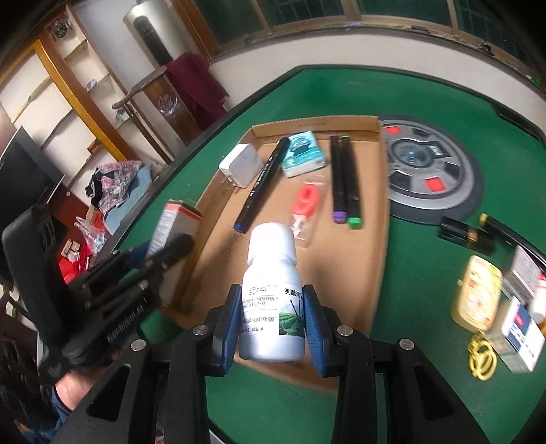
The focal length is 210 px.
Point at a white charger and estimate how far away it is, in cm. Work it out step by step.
Location: (239, 166)
Edges: (228, 180), (256, 149)
Span in the image = √((256 − 228)² + (180 − 149)²) = 42 px
True span ≈ 5.6 cm
Depth = focal length × true span ÷ span in the image = 210 × 5.6 ÷ 42 = 28.0 cm
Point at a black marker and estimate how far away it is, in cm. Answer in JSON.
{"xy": [263, 184], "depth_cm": 24.2}
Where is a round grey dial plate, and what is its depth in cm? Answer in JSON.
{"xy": [430, 171], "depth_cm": 19.5}
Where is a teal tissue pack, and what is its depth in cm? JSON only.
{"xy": [304, 154], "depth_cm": 24.3}
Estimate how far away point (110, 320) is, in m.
0.088
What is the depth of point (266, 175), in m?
0.244
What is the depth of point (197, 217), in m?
0.182
